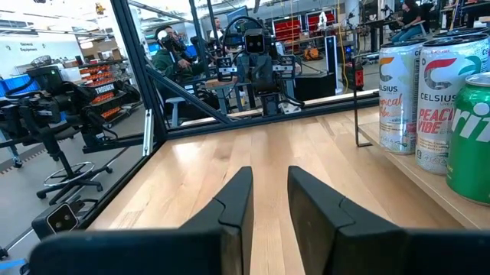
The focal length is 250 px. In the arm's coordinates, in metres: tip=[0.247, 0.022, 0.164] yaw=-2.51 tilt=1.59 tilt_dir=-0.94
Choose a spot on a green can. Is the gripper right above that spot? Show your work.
Green can: pixel (468, 163)
Spot straight below the gripper: below the image
Error right in the image ~ 0.196 m
Error up in the image ~ 0.121 m
Image right, in the arm's axes = (cos(yaw), sin(yaw)) = (cos(-2.51), sin(-2.51)) = (-0.807, -0.590)
Image up, in the arm's axes = (-sin(yaw), cos(yaw)) = (0.590, -0.807)
Move = error right * image right + error up * image up = 0.196 * (-0.807, -0.590) + 0.121 * (0.590, -0.807) = (-0.087, -0.213) m
Goal = tip + move = (0.247, 0.022) + (-0.087, -0.213) = (0.160, -0.191) m
Distance to move = sqrt((-0.087)**2 + (-0.213)**2) = 0.230 m
Lined up (within 0.02 m)? 0.230 >= 0.02, so no
